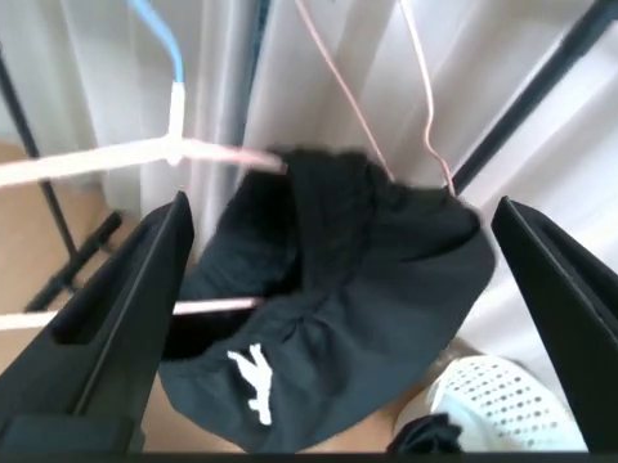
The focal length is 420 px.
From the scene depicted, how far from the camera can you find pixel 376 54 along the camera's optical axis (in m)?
0.56

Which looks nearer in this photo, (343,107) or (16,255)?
(343,107)

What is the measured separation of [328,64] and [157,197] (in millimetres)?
749

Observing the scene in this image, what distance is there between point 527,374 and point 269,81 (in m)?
1.00

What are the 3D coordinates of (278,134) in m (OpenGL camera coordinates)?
(-0.057, 0.180, -0.772)

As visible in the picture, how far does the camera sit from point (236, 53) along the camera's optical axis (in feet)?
2.05

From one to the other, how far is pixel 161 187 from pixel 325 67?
67.7 centimetres

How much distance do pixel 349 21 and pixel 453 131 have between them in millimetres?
216

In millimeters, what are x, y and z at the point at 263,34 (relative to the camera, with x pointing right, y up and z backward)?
(-67, 289, -606)

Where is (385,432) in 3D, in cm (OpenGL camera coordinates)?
(23.9, -63.0, -128.4)

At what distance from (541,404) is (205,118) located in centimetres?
111.8

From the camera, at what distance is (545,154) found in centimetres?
59.9

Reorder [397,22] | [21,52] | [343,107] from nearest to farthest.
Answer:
[397,22], [343,107], [21,52]

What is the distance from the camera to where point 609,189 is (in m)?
0.58

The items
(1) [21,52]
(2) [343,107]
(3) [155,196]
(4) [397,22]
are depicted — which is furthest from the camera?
(3) [155,196]

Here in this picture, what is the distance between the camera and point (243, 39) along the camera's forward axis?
23.77 inches

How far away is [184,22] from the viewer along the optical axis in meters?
0.63

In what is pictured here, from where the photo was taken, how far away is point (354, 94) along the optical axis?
0.63 metres

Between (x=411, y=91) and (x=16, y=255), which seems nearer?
(x=411, y=91)

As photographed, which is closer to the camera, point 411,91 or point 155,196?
point 411,91

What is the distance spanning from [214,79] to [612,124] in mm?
579

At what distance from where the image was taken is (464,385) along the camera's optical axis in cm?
126.7

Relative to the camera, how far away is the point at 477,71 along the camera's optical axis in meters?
0.52
